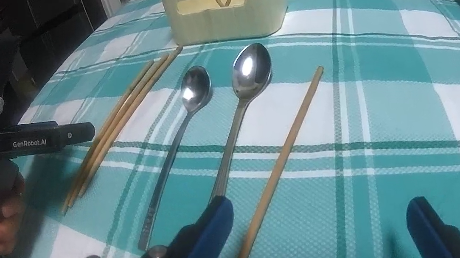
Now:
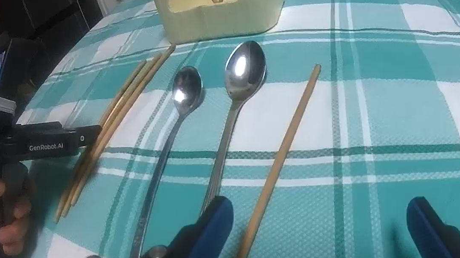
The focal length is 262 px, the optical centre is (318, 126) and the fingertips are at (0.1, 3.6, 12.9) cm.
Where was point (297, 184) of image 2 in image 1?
[300, 176]
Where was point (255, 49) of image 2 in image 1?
[261, 51]
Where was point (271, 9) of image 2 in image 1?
[276, 13]
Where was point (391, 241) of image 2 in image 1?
[389, 237]
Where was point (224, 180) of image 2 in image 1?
[232, 172]
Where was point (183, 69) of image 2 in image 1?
[192, 69]
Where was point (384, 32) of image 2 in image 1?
[384, 37]
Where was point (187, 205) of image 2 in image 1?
[196, 195]
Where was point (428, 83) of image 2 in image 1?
[425, 85]
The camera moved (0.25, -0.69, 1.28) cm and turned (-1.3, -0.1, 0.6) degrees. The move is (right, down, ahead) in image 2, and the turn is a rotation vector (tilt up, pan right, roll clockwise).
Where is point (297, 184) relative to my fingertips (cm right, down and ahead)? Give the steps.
In image 1: (300, 176)
Lens distortion: small
Corrected for the turn = (300, 176) rotated by (1.3, 0.1, -0.6) degrees = (301, 170)
Parallax in y = 170 - 184 = -14 px
Pixels from centre = 170 - 126 = 44 px
Depth = (focal length · move down - pixels from centre · move ahead) / parallax = (262 · (-0.69) - 44 · 1.28) / (-14) = (-180.78 - 56.32) / (-14) = -237.1 / (-14) = 16.9 cm
Right of the camera = (x - centre x) · depth / focal length = (297 - 318) · 16.9 / 262 = -1.4 cm
Down from the camera = (y - centre y) · depth / focal length = (184 - 126) · 16.9 / 262 = 3.7 cm
Offset = (right, down, depth) - fingertips = (-1.4, 3.7, 16.9) - (0.1, 3.6, 12.9) = (-1.5, 0.1, 4.0) cm
Would the fingertips close on that exact spot? no
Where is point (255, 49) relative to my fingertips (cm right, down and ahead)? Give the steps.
In image 1: (261, 51)
Lens distortion: small
Corrected for the turn = (261, 51) rotated by (1.3, 0.1, -0.6) degrees = (260, 45)
Parallax in x = 260 - 255 = 5 px, too small to triangulate
Depth ≈ 23.5 cm
Right of the camera ≈ -6.0 cm
Down from the camera ≈ -7.4 cm
Offset = (right, down, depth) - fingertips = (-6.0, -7.4, 23.5) - (0.1, 3.6, 12.9) = (-6.1, -11.0, 10.6) cm
Would the fingertips close on that exact spot? no
